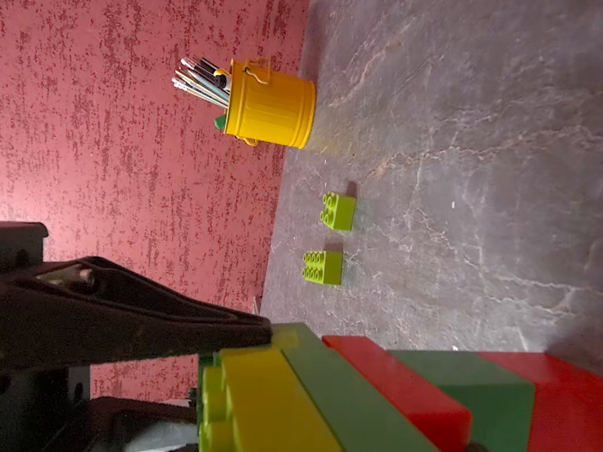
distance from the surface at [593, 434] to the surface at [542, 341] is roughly 0.039 meters
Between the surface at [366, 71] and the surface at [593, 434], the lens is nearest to the surface at [593, 434].
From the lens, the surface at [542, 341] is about 0.158 meters away.
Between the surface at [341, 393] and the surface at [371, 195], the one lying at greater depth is the surface at [371, 195].
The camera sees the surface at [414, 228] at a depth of 0.267 meters.
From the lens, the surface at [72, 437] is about 0.139 meters away.
